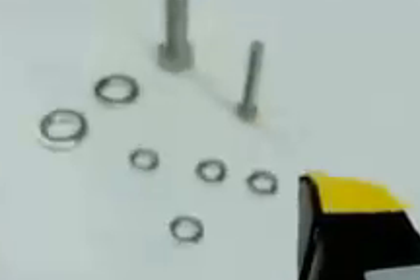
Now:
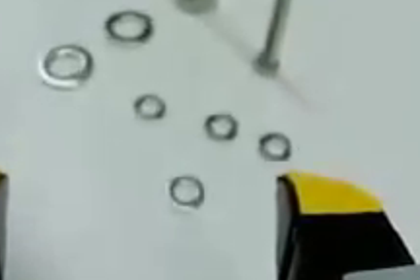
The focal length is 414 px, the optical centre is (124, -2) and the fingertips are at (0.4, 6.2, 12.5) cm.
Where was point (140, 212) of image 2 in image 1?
[140, 254]
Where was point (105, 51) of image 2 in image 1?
[97, 113]
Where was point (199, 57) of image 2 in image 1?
[184, 111]
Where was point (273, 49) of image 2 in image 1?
[251, 98]
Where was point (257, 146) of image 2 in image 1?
[246, 184]
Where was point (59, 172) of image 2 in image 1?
[66, 222]
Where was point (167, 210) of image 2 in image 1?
[167, 248]
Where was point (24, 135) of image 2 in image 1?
[25, 191]
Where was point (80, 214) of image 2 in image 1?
[90, 259]
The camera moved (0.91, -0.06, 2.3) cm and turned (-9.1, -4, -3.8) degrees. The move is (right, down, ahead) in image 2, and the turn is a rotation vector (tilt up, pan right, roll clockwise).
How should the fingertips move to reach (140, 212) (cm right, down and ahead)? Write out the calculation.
Match in image 1: (140, 254)
Lens distortion: too large to triangulate
Depth ≈ 17.8 cm
Right of the camera ≈ 0.8 cm
Down from the camera ≈ 10.2 cm
From the fingertips = (right, down, depth) − fingertips = (0.8, 10.2, 17.8) − (0.4, 6.2, 12.5) = (0.4, 4.0, 5.3) cm
Would the fingertips close on that exact spot? no
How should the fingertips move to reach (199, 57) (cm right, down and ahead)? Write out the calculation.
Match in image 1: (184, 111)
Lens distortion: small
With the camera's turn undone = (184, 111) rotated by (9.1, 4, 3.8) degrees = (206, 48)
Parallax in y = 48 − 57 = -9 px, too small to triangulate
Depth ≈ 26.2 cm
Right of the camera ≈ 4.9 cm
Down from the camera ≈ 3.8 cm
From the fingertips = (right, down, depth) − fingertips = (4.9, 3.8, 26.2) − (0.4, 6.2, 12.5) = (4.5, -2.4, 13.7) cm
Would the fingertips close on that exact spot? no
